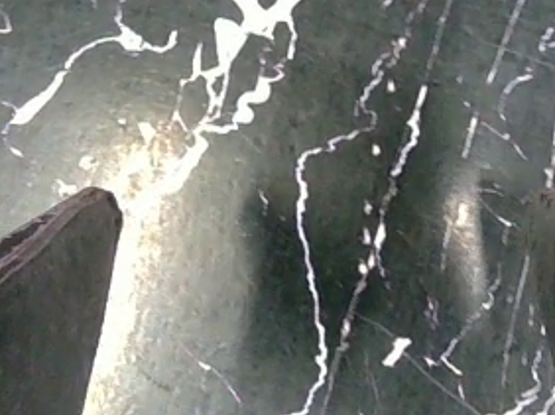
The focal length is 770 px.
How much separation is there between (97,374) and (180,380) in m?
0.022

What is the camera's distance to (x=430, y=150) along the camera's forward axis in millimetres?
199

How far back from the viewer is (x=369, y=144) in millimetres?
202

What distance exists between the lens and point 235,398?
0.209 metres

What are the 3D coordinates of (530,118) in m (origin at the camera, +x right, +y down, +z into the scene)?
(0.066, -0.023, 0.195)

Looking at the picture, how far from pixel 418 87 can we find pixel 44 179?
0.104 m

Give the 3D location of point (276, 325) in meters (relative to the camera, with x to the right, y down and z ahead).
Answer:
(0.000, 0.030, 0.207)

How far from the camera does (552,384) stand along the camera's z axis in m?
0.197

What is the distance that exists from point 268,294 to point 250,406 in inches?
1.15

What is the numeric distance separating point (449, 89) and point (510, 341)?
66 millimetres

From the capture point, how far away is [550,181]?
19.5cm

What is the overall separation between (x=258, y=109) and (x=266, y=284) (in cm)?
4.6

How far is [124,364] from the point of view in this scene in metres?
0.213

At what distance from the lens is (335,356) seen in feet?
0.671

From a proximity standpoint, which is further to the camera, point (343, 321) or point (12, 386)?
point (343, 321)

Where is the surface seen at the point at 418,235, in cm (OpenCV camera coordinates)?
(3.7, 0.7, 20.0)

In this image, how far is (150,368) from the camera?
212 millimetres

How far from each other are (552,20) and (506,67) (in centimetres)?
1.7

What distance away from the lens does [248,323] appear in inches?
8.17
